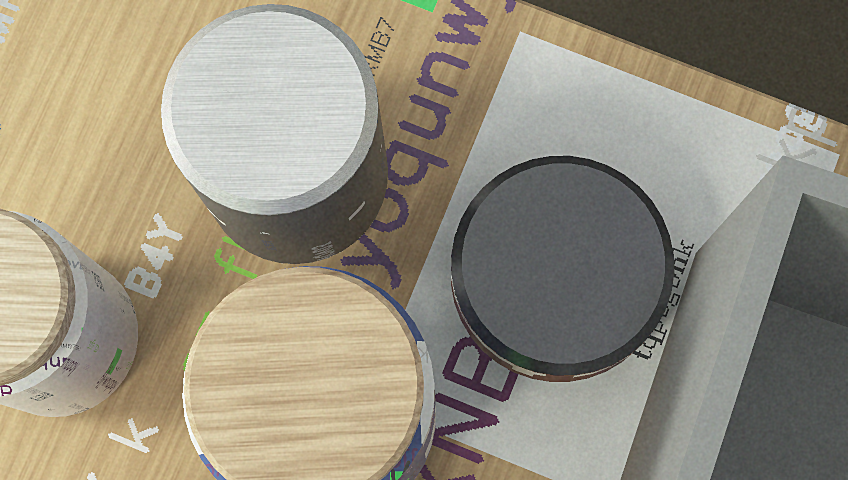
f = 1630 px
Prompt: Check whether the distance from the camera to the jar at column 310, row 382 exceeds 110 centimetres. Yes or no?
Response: No

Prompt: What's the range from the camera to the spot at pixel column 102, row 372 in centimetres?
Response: Approximately 60.2 centimetres

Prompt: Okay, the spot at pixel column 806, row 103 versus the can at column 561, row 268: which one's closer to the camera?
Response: The can at column 561, row 268

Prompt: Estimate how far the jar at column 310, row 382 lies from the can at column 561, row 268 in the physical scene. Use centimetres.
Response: Approximately 14.6 centimetres

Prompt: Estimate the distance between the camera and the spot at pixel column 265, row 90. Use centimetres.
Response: Approximately 55.2 centimetres

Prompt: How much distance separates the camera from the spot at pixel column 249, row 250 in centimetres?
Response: Approximately 64.2 centimetres

